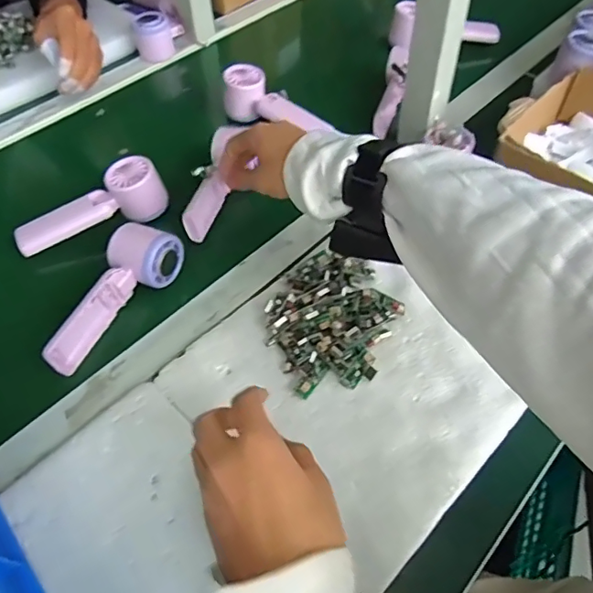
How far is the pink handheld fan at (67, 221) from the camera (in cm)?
56.5
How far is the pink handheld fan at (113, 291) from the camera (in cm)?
50.6
